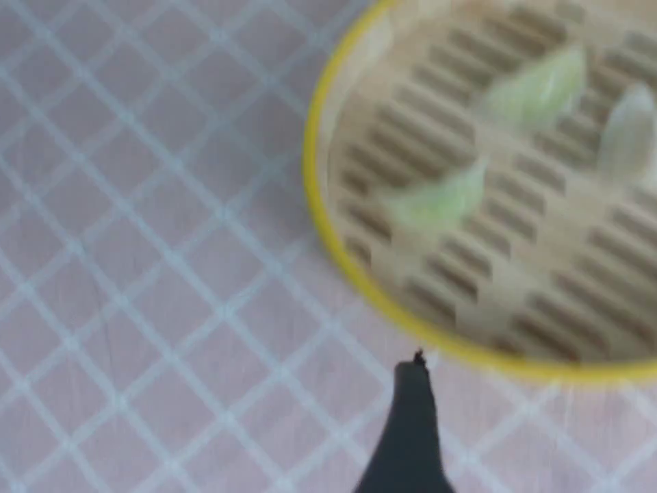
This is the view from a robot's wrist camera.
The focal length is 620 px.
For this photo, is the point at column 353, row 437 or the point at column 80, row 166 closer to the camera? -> The nearer one is the point at column 353, row 437.
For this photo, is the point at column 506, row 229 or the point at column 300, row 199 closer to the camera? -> The nearer one is the point at column 506, row 229.
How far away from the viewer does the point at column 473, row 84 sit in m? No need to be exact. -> 0.30 metres from the camera.
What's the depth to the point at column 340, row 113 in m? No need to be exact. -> The point at column 340, row 113 sits about 0.30 metres away.
